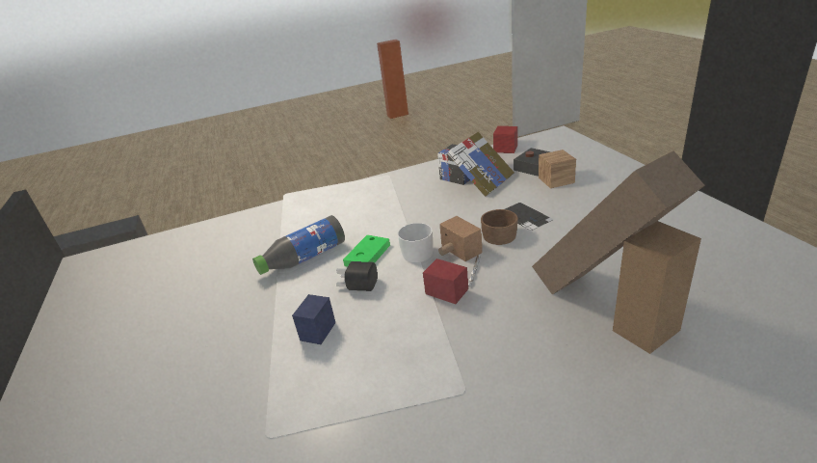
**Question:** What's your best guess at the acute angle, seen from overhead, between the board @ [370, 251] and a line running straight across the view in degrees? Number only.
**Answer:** 63

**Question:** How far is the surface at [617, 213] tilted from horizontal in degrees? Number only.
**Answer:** 90

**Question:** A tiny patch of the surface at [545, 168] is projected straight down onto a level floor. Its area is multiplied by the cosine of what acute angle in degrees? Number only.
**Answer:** 89

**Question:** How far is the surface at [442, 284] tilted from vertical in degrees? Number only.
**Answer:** 1

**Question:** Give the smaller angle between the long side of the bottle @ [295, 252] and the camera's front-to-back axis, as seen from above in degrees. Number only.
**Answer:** 56

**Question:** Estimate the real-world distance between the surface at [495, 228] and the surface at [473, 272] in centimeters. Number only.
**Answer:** 9

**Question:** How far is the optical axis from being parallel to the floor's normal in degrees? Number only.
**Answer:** 58

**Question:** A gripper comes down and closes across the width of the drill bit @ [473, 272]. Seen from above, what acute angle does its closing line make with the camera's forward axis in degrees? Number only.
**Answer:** 73

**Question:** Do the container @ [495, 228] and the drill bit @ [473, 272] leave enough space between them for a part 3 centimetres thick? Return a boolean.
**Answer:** true

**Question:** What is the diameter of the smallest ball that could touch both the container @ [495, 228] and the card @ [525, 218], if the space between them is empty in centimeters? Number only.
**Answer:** 2

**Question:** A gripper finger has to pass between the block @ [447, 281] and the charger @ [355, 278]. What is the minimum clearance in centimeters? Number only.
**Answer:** 8

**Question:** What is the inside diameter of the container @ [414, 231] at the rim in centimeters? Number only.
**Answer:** 5

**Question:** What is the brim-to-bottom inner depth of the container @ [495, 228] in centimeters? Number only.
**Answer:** 3

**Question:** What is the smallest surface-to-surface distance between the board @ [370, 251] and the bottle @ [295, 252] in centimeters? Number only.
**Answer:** 3

